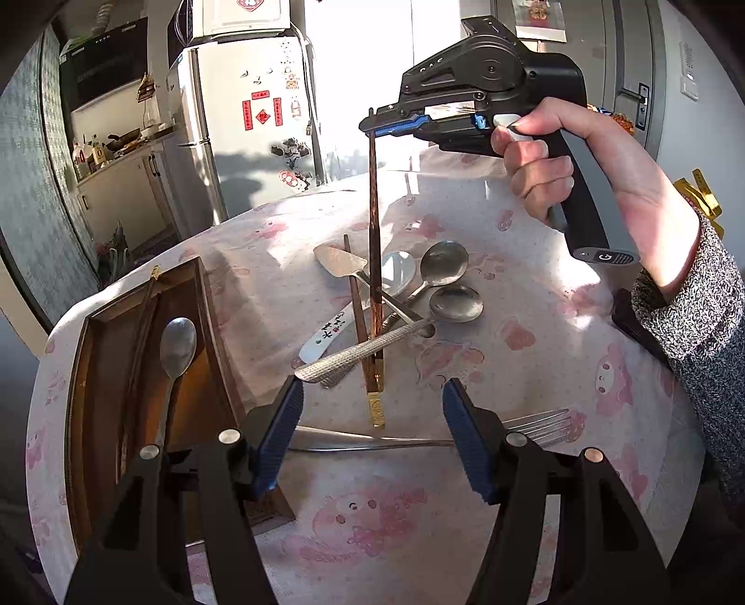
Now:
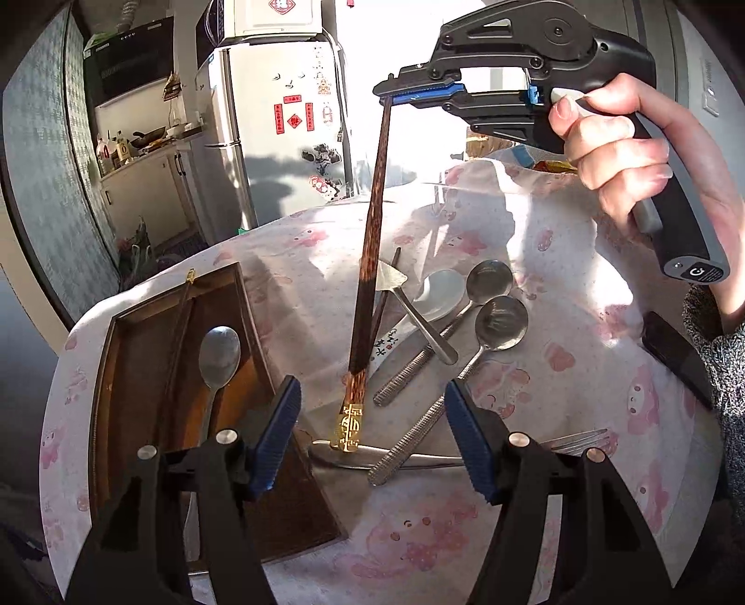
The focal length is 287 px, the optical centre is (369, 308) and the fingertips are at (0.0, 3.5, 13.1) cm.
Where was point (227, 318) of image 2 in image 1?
[187, 311]
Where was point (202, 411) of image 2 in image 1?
[162, 399]
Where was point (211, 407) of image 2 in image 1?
[169, 396]
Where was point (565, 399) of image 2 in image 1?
[524, 379]
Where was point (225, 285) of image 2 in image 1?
[187, 280]
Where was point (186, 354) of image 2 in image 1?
[149, 348]
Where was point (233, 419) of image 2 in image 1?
[190, 407]
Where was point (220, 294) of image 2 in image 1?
[183, 289]
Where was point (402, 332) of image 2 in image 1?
[350, 315]
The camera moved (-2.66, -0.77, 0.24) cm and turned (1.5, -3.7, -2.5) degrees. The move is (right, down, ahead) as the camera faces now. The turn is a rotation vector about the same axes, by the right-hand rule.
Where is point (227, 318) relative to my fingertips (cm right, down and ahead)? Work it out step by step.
Same point in image 1: (187, 311)
Lens distortion: too large to triangulate
Estimated depth ~ 24.3 cm
Right of the camera ~ -13.2 cm
Down from the camera ~ 0.9 cm
Offset = (right, down, depth) - fingertips = (-13.2, 0.9, 24.3) - (0.0, 3.5, 13.1) = (-13.2, -2.6, 11.2) cm
Between the fingers? no
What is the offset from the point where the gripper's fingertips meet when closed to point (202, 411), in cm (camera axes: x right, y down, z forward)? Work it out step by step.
Same point in image 1: (162, 399)
Lens distortion: too large to triangulate
Estimated depth ~ 17.0 cm
Right of the camera ~ -11.9 cm
Down from the camera ~ 7.4 cm
Offset = (right, down, depth) - fingertips = (-11.9, 7.4, 17.0) - (0.0, 3.5, 13.1) = (-11.9, 3.9, 3.9) cm
Between the fingers? no
